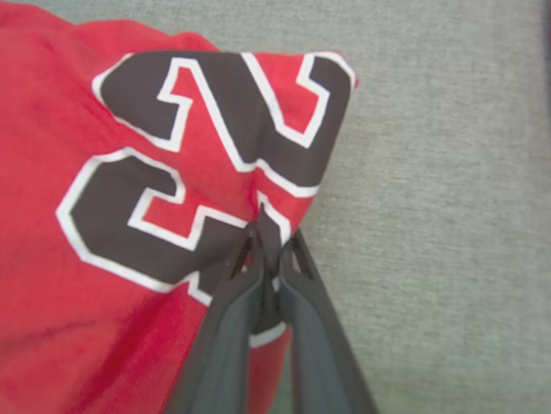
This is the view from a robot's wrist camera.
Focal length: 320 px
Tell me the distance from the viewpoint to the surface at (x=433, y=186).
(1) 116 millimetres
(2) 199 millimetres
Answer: (1) 116 millimetres
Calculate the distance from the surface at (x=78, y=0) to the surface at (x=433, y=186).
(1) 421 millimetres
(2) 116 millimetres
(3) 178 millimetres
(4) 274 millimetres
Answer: (3) 178 millimetres
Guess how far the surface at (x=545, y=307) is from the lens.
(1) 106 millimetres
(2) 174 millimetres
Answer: (1) 106 millimetres
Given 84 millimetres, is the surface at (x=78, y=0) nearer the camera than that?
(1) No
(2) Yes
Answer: (1) No
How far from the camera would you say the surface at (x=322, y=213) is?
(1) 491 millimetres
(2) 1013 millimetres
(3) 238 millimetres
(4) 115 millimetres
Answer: (4) 115 millimetres
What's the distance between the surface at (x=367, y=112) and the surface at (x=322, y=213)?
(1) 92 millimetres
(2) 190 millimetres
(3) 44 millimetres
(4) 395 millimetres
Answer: (3) 44 millimetres
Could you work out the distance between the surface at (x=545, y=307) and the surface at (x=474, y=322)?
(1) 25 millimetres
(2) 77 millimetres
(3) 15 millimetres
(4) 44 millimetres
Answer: (1) 25 millimetres
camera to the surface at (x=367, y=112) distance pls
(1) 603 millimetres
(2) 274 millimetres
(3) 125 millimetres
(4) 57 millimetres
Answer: (3) 125 millimetres
